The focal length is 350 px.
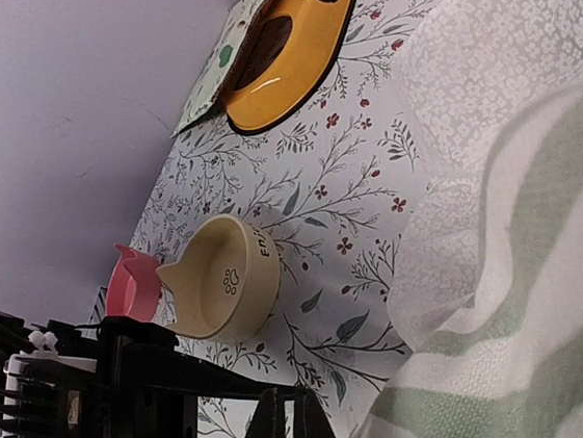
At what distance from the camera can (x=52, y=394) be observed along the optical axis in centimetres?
7.7

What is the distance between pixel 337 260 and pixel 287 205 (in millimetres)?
90

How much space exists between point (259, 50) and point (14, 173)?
0.499 m

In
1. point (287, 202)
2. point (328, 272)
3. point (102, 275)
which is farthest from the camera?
point (102, 275)

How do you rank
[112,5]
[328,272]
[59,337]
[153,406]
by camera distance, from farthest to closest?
1. [112,5]
2. [59,337]
3. [328,272]
4. [153,406]

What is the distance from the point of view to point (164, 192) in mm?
585

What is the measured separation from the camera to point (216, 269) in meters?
0.375

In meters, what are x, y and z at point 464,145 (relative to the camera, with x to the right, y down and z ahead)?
(0.084, -0.036, 0.157)

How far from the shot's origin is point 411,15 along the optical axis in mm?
319

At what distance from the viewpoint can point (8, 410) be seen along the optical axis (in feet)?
0.217

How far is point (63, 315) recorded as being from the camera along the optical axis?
2.081 feet

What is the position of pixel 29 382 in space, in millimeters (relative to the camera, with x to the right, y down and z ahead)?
(-74, 46, 74)

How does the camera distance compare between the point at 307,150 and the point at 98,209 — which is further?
the point at 98,209

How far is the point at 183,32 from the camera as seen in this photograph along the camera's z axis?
26.15 inches

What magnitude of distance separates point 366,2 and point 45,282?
74.9 centimetres

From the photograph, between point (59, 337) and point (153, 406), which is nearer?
point (153, 406)

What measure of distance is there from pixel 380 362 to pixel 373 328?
0.025 meters

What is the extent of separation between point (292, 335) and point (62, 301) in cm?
59.7

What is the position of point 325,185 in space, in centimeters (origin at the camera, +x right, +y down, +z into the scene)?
(3.1, -3.0, 32.1)

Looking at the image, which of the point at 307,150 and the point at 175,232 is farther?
the point at 175,232

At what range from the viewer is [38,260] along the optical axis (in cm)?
57.9

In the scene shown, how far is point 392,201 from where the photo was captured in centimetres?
26.6

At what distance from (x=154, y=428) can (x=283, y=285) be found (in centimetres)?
18.6
